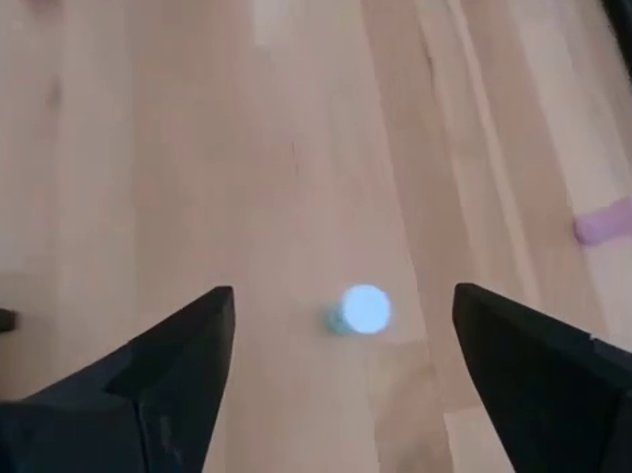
If the pink bottle located at (624,216) and the white cap located at (360,311) swapped places, which way would the white cap located at (360,311) have to move across the image, right or left?
Right
If this image were projected onto a thin translucent screen, which side of the pink bottle located at (624,216) would the white cap located at (360,311) seem to be on, left or right, to someone standing behind the screen?
Right
